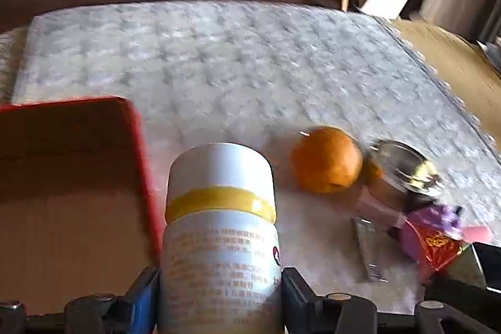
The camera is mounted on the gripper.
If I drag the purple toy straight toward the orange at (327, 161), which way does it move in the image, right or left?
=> left
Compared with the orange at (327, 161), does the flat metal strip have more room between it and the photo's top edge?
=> yes
